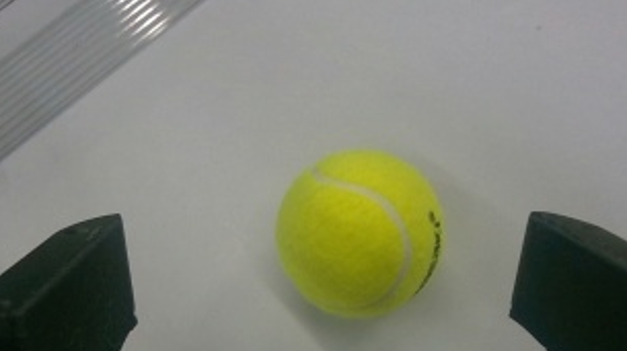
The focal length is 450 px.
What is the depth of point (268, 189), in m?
0.243
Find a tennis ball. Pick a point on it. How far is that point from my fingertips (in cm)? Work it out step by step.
Where the fingertips would meet: pixel (326, 270), depth ≈ 11.2 cm
Tennis ball: pixel (360, 218), depth ≈ 15.1 cm
Ahead = object depth - fingertip depth = 15.1 - 11.2 = 3.9 cm
Right of the fingertips ≈ 1.5 cm
Down from the fingertips ≈ -1.5 cm
Total distance = √(ahead² + right² + down²) = √(3.9² + 1.5² + (-1.5)²) = 4.4 cm
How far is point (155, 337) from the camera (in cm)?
22.0
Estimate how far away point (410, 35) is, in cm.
26.6
